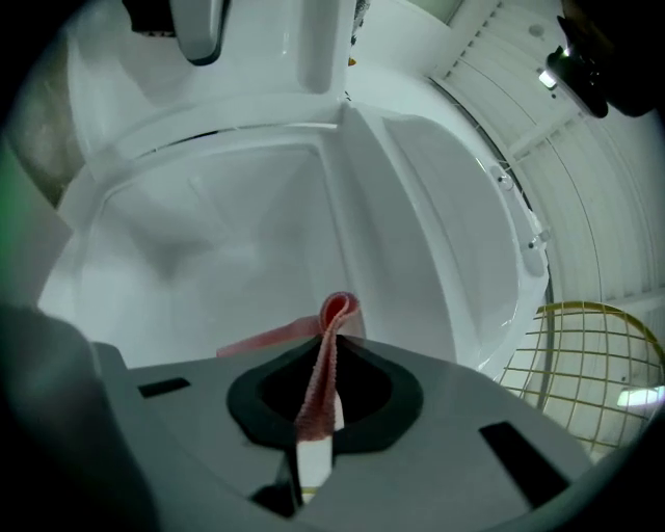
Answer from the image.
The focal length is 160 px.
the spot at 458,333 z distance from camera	0.068 meters
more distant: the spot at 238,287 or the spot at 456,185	the spot at 238,287
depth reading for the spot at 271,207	0.224 meters
